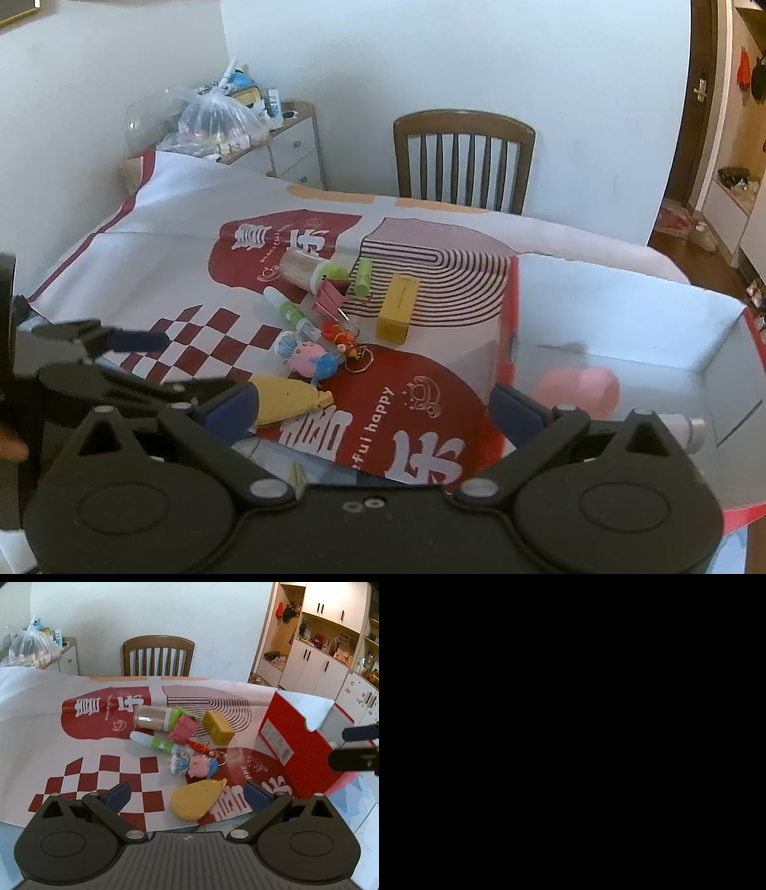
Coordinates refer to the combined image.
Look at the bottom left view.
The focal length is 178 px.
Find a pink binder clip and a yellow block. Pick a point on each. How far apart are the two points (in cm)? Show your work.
Pink binder clip: pixel (182, 729), depth ≈ 30.1 cm
Yellow block: pixel (219, 727), depth ≈ 31.3 cm
Offset in the image plane ≈ 6.5 cm
Depth offset = 31.3 − 30.1 = 1.2 cm
Total distance = √(offset in the image plane² + depth offset²) = √(6.5² + 1.2²) = 6.6 cm
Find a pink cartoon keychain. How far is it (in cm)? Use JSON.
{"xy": [201, 768], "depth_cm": 25.3}
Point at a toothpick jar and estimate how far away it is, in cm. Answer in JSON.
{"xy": [151, 719], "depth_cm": 31.1}
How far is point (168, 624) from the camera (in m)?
0.929
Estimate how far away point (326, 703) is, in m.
0.382
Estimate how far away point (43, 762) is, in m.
0.232
